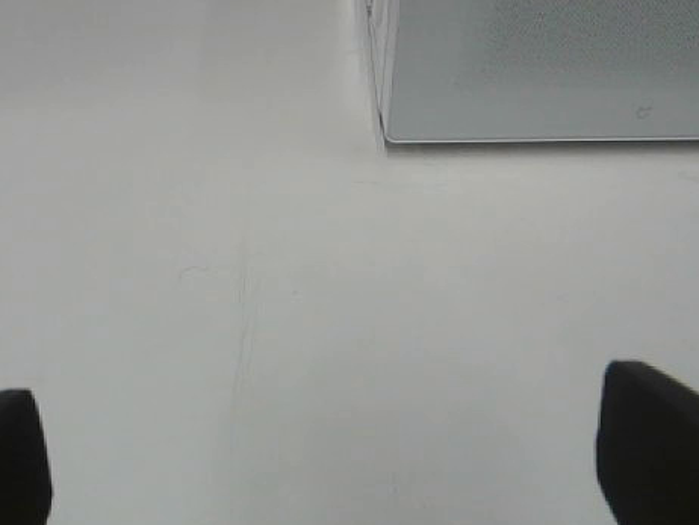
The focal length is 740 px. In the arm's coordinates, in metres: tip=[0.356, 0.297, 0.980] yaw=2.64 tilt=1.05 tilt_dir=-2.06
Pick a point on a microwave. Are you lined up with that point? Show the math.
Microwave: at (524, 27)
Going straight down, the gripper lands: below the image
Gap right in the image ≈ 0.125 m
Gap up in the image ≈ 0.352 m
Image right, in the arm's axes = (cos(yaw), sin(yaw)) = (cos(2.64), sin(2.64)) = (-0.877, 0.481)
Image up, in the arm's axes = (-sin(yaw), cos(yaw)) = (-0.481, -0.877)
Move = gap right × image right + gap up × image up = 0.125 × (-0.877, 0.481) + 0.352 × (-0.481, -0.877) = (-0.279, -0.249) m
Target = tip + move = (0.356, 0.297) + (-0.279, -0.249) = (0.077, 0.048) m
Distance to move = √((-0.279)² + (-0.249)²) = 0.374 m
Lined up (within 0.02 m)? 0.374 ≥ 0.02, so no
